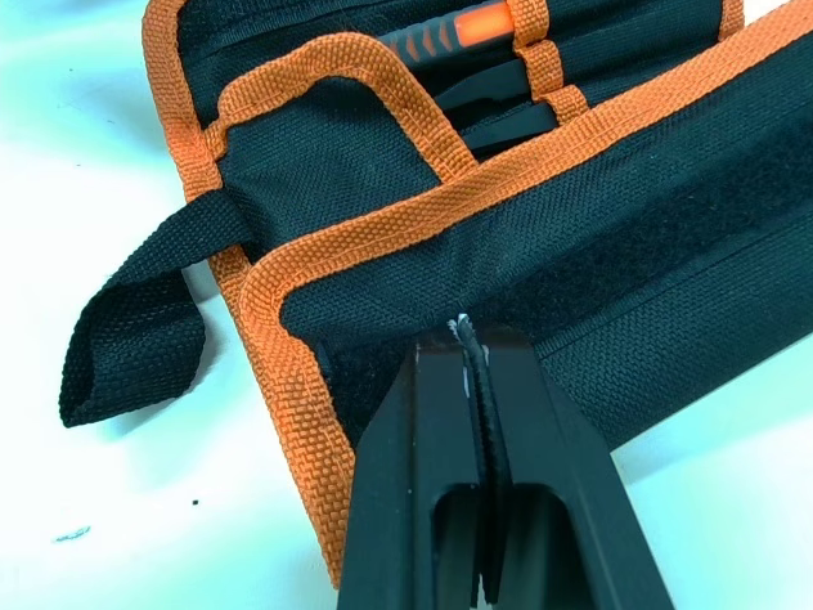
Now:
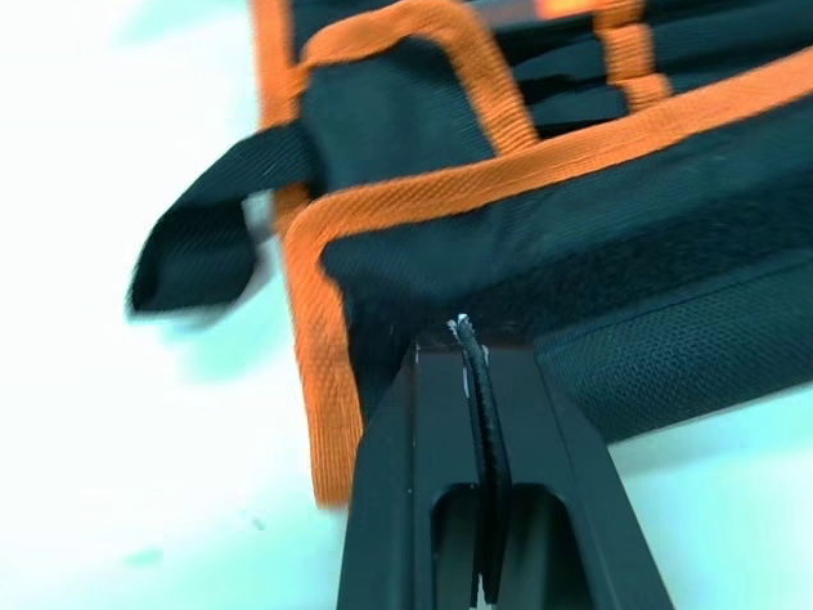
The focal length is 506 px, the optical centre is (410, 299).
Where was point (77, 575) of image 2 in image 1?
out of view
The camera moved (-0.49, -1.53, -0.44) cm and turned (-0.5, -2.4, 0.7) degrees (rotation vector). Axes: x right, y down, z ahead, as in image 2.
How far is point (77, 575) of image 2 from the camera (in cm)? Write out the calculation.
Same point in image 1: out of view, so can't triangulate
Estimated depth ≈ 8.7 cm
